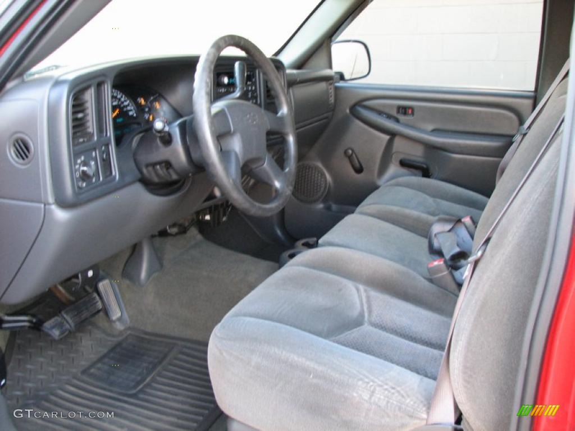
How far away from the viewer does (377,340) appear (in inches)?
47.9

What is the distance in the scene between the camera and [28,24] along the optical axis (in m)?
1.17

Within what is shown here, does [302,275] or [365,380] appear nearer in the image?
[365,380]

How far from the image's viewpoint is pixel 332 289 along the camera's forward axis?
1404 mm

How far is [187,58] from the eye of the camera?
5.64 feet

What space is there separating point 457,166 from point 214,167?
4.59 feet

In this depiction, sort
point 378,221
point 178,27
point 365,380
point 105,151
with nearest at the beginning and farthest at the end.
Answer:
point 365,380 < point 105,151 < point 378,221 < point 178,27

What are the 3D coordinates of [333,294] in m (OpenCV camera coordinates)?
(0.11, 0.19, 1.38)

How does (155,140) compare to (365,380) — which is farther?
(155,140)

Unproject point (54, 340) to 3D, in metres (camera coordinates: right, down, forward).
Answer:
(-0.80, 0.43, 1.97)

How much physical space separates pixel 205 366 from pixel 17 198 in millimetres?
913

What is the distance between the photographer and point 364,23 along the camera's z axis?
270cm

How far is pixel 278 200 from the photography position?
162cm

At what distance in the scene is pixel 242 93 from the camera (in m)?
1.65

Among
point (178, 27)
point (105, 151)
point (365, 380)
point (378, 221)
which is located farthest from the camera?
point (178, 27)

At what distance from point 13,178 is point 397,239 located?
3.56 feet

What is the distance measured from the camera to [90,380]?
1.87 m

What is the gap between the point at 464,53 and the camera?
2904 mm

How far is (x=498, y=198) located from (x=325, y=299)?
1.48 feet

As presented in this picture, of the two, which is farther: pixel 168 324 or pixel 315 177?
pixel 315 177

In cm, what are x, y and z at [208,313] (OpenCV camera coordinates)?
(-30, 36, 213)

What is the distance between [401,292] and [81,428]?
1016mm

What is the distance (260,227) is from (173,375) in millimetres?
940
